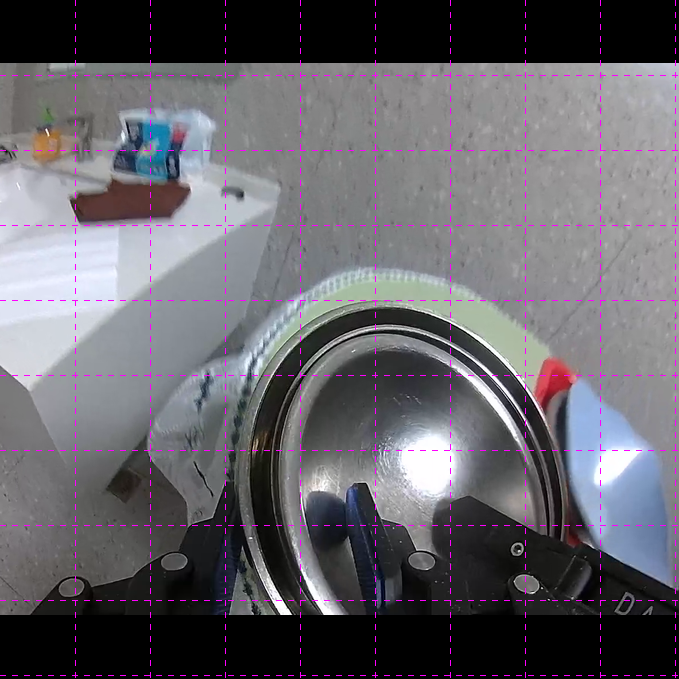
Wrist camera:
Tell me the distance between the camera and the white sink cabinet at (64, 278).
42.5cm
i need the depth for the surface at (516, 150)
47.7cm
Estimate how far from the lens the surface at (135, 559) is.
70.8cm
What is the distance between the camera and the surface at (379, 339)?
15.6cm
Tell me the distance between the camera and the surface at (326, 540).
11.0cm
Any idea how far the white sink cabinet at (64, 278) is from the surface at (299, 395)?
52.3cm
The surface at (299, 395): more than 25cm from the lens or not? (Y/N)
N
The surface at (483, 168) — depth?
51.7cm
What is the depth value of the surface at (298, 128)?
56.3cm
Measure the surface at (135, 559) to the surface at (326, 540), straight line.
96.6cm
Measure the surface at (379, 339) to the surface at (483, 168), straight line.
52.1cm
